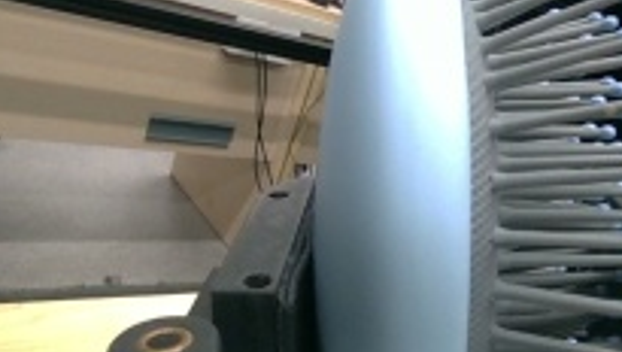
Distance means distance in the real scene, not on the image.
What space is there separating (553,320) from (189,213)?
1.992 m

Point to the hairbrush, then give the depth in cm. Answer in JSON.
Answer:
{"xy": [395, 283], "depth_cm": 7.0}

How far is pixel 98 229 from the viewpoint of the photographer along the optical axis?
1.804 m

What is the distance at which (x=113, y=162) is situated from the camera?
2202mm

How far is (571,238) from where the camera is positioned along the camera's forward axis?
0.080m

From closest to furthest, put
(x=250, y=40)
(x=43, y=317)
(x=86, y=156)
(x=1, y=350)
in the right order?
1. (x=1, y=350)
2. (x=43, y=317)
3. (x=250, y=40)
4. (x=86, y=156)

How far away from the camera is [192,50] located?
1.501 meters

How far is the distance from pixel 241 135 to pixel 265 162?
10.2 centimetres

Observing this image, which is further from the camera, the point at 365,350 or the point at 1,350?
the point at 1,350

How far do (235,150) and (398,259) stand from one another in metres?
1.630

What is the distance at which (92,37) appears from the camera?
139.3cm

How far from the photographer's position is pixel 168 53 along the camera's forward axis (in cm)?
148.1

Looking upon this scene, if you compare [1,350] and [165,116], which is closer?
[1,350]

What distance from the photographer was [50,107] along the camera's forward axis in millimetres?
1433

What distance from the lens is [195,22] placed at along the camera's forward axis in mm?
1131

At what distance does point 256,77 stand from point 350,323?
5.116ft

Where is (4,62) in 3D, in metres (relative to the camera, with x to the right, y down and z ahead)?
(-0.584, -0.218, 1.346)

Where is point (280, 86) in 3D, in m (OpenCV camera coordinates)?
(-0.069, -0.219, 1.642)
